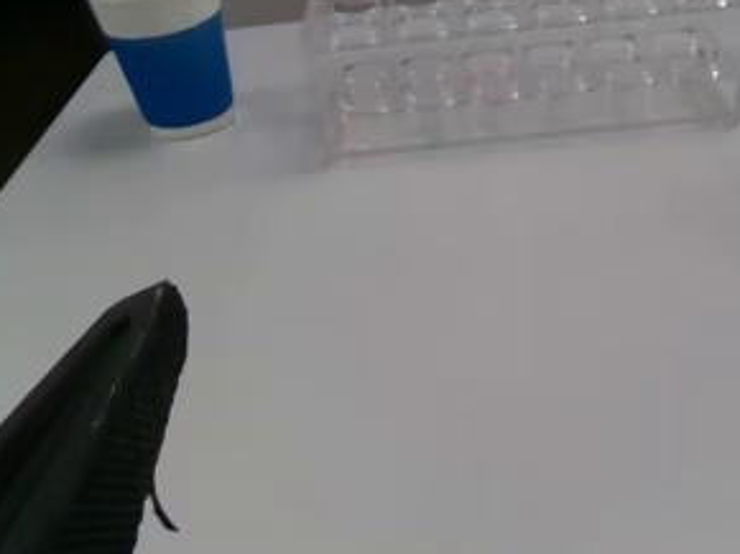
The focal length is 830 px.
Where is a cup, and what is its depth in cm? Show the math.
Pixel: (162, 26)
Endpoints: (117, 56), (223, 41)
Size in pixels = sqrt((223 - 117)^2 + (56 - 41)^2) = 107 px
Physical size ≈ 6.2 cm
Distance from the camera = focal length * physical size / size in pixels = 830 * 6.2 / 107 = 48.1 cm
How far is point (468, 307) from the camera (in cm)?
36.4
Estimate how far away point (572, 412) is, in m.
0.310
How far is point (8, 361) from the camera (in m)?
0.370
